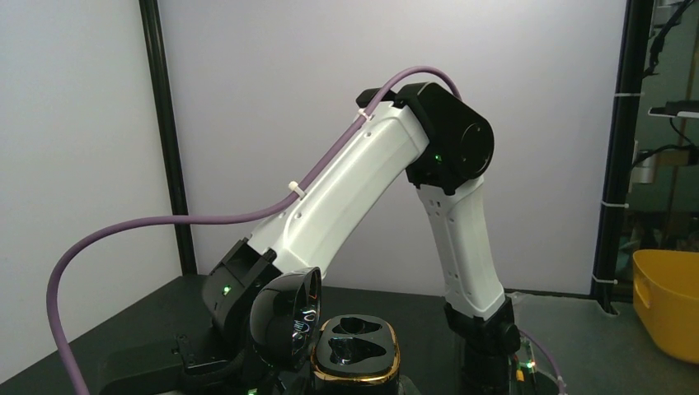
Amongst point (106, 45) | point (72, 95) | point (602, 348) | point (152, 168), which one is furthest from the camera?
point (152, 168)

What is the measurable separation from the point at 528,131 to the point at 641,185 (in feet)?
0.731

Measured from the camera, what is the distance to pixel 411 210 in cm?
81.1

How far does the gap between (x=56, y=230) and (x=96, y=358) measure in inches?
9.83

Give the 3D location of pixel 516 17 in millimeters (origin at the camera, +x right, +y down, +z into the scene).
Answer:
(309, -344, 669)

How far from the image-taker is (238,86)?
85.3 cm

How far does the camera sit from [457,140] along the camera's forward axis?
331 mm

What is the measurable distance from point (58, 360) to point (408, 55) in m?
0.869

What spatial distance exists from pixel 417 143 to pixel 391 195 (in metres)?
0.497

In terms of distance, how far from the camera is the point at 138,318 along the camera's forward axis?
76.1cm

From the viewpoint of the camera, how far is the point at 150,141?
88.0 cm

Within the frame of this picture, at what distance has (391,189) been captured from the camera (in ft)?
2.667

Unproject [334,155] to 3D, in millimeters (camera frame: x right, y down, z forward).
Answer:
(-16, -40, 316)

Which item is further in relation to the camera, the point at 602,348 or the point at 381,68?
the point at 381,68

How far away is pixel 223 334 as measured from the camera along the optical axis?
0.802 feet

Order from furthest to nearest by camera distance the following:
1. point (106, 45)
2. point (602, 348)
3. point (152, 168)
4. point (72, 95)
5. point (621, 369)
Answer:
point (152, 168)
point (106, 45)
point (72, 95)
point (602, 348)
point (621, 369)

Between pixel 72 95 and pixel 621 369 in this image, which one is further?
pixel 72 95

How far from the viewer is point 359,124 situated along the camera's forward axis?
0.325 m

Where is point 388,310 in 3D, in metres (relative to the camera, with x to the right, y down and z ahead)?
(0.075, 0.229, 0.743)

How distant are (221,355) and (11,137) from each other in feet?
2.051

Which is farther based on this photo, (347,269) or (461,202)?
(347,269)

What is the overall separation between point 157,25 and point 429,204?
84.6 centimetres

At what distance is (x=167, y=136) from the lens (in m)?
0.913
